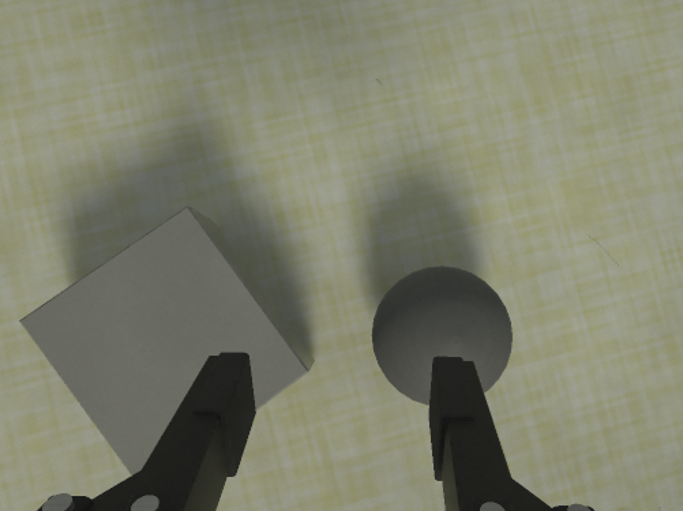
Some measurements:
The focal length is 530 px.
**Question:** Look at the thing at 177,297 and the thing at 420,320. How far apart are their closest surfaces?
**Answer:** 2.6 centimeters

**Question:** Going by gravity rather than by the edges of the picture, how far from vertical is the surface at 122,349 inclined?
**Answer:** 90°

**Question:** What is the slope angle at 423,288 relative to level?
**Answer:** 50°

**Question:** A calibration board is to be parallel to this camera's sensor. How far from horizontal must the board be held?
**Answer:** 5°

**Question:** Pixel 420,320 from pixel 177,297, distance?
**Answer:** 9.0 centimeters

